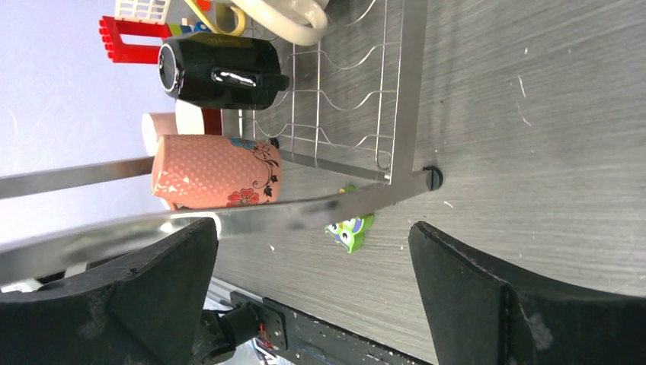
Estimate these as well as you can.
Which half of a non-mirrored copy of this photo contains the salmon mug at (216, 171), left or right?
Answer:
Left.
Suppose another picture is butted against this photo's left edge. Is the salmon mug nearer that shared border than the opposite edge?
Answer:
Yes.
